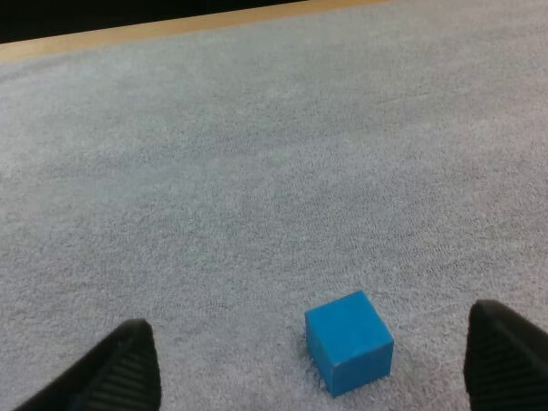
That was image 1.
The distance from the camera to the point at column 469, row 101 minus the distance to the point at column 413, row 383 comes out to 6 in.
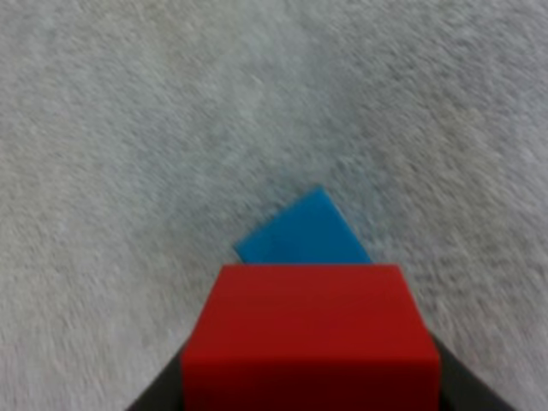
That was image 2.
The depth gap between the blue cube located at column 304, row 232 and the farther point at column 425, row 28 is 1 in.
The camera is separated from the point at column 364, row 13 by 9 in.
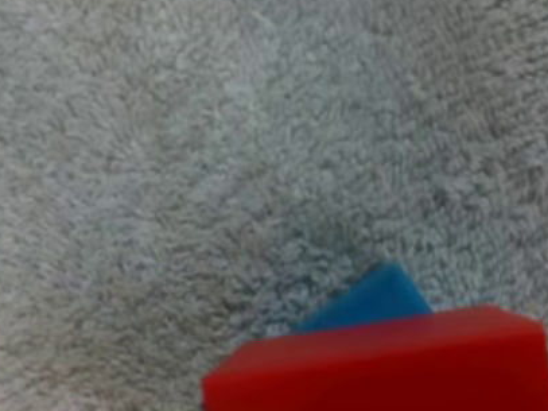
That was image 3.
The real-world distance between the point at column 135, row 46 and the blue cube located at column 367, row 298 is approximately 3 in.
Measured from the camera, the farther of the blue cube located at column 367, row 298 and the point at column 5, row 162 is the point at column 5, row 162.
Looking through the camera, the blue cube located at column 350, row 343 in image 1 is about 9 in away.
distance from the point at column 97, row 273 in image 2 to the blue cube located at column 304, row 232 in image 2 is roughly 4 in
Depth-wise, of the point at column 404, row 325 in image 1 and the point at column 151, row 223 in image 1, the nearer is the point at column 404, row 325 in image 1.
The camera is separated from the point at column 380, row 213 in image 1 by 13 in.
